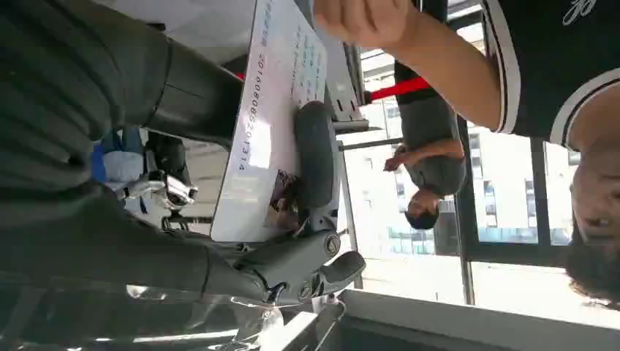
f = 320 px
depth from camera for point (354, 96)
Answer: Approximately 127.6 cm
